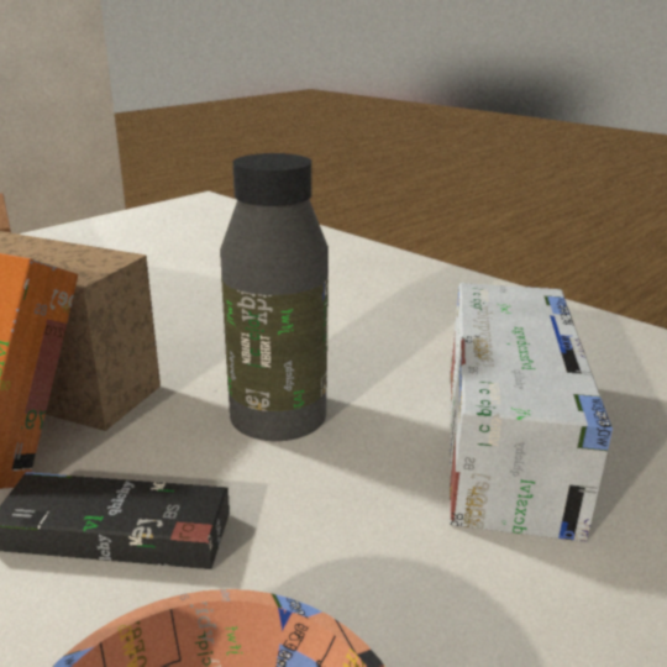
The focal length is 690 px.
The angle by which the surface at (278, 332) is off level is 90°.
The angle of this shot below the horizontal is 26°.
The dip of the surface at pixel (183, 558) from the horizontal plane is 90°.
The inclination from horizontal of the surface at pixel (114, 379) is 90°.
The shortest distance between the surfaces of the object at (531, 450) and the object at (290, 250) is 2.1 inches.
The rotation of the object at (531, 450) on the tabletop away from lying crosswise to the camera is 81°.
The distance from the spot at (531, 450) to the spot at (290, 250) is 4.3 inches.
